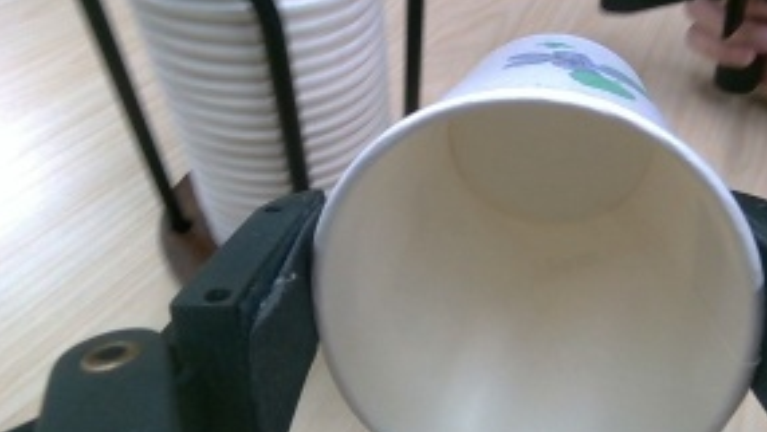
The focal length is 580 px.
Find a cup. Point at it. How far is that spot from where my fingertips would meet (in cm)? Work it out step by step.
Where the fingertips would meet: pixel (508, 229), depth ≈ 11.4 cm
Cup: pixel (540, 272), depth ≈ 13.4 cm
Forward = object depth − fingertip depth = 13.4 − 11.4 = 2.0 cm
Right of the fingertips ≈ 0.9 cm
Down from the fingertips ≈ 1.1 cm
Total distance = √(forward² + right² + down²) = √(2.0² + 0.9² + 1.1²) = 2.5 cm
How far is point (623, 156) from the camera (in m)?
0.14
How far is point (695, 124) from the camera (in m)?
0.32
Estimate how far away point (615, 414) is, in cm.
9.3
